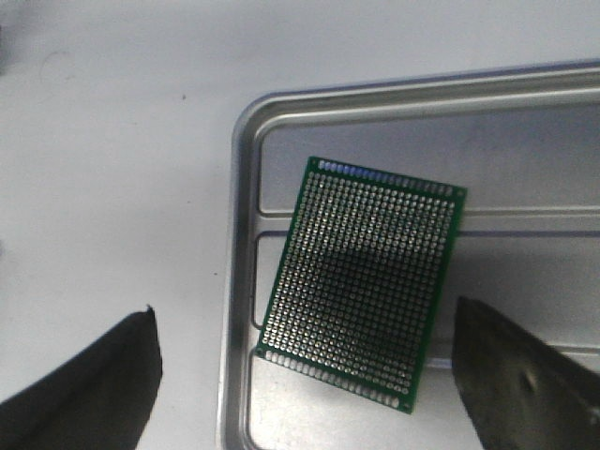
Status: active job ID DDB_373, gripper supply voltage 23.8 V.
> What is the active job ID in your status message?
The active job ID is DDB_373.
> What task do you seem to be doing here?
Picking or placing a circuit board
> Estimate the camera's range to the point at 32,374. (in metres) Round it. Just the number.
0.21
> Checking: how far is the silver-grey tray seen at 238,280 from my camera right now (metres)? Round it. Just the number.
0.18
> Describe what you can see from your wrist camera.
A green perforated circuit board with rows of metallic holes lies at an angle on a silver-grey metal tray with raised ridges. The tray rests on a pale, plain surface. Two dark, blurry gripper fingers show at the lower left and lower right edges.
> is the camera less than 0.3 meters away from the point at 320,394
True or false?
True.
